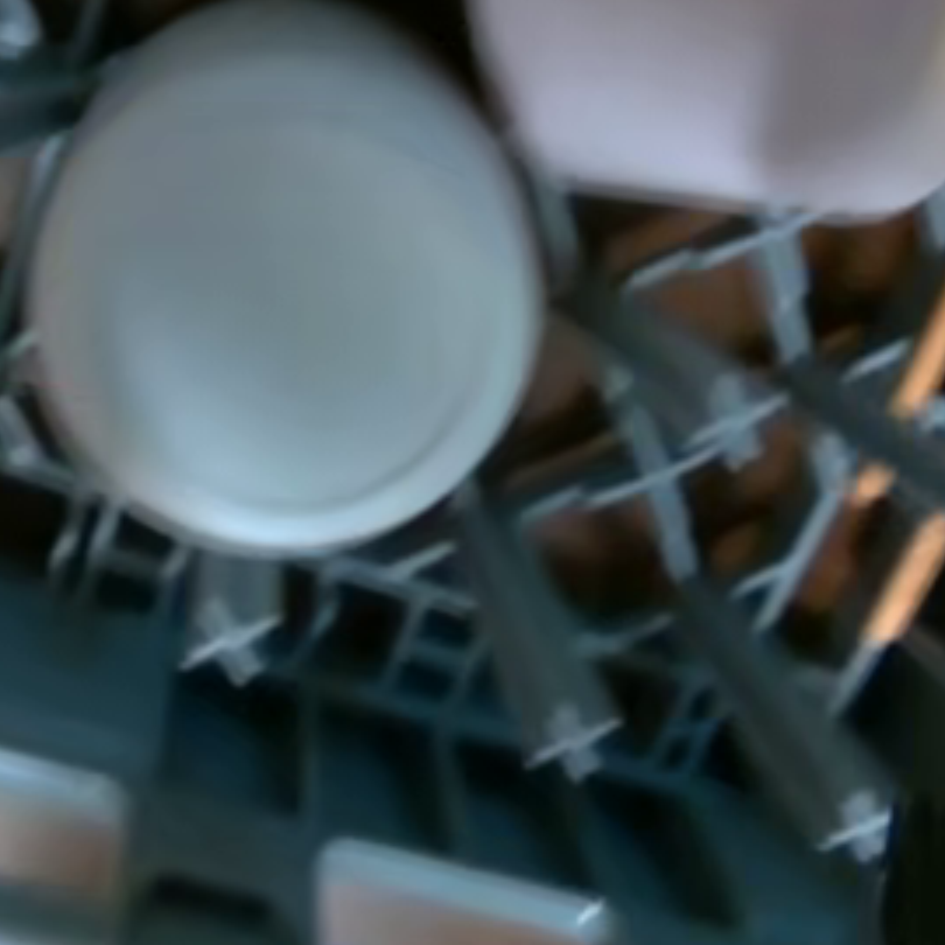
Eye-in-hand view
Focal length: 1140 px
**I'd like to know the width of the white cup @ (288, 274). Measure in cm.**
5.6

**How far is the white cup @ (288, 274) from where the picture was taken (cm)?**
12.3

